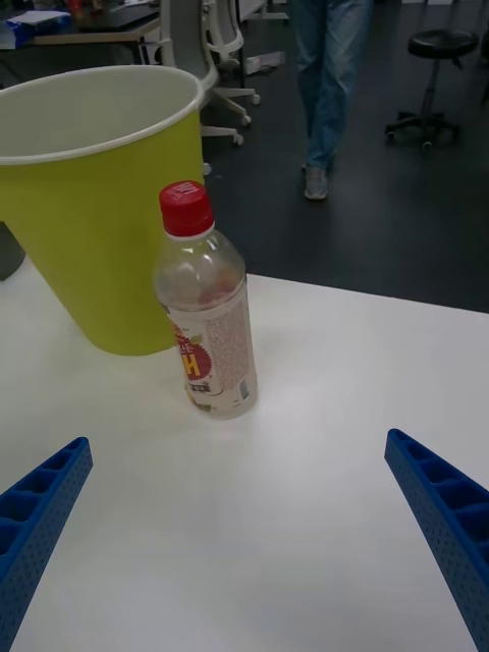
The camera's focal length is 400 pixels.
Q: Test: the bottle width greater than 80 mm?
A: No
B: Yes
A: A: No
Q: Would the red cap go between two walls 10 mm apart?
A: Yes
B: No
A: B: No
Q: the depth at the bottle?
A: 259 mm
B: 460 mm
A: A: 259 mm
